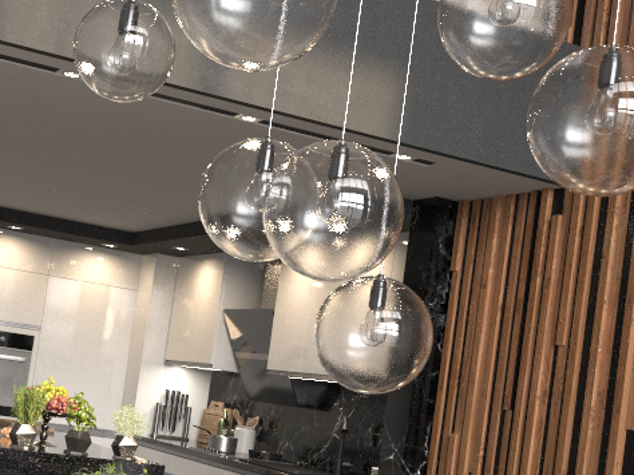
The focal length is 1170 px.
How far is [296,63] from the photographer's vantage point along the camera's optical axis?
14.9ft

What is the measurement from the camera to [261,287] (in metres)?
8.42

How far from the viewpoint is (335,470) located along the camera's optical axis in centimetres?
702

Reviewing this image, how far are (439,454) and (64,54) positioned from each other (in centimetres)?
270

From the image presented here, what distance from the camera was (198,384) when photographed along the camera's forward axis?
9061 millimetres

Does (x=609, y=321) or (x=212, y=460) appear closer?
(x=609, y=321)

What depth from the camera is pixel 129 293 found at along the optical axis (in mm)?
9136

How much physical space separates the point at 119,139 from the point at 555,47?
11.4 feet

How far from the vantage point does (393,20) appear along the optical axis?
4.77 meters

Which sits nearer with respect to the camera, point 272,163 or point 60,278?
point 272,163

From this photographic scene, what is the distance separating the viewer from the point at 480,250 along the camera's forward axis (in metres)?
5.62

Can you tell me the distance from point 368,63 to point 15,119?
64.8 inches

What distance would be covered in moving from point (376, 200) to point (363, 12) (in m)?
2.91

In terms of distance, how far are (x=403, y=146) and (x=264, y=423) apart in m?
3.85

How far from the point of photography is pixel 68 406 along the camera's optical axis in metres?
5.81

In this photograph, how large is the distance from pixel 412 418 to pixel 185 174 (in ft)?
5.57

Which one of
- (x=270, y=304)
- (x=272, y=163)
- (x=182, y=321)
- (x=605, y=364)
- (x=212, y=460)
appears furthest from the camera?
(x=182, y=321)

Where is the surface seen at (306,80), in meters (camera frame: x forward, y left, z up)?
(4.56, 0.04, 0.59)

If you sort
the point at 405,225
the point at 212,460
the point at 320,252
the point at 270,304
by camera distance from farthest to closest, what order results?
the point at 270,304 → the point at 212,460 → the point at 405,225 → the point at 320,252

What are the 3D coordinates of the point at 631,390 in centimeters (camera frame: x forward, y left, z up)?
(464, -121, -60)

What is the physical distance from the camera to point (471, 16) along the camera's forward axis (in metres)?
2.13

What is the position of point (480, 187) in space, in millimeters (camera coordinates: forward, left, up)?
(5462, -739, 219)

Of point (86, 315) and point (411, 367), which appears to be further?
point (86, 315)
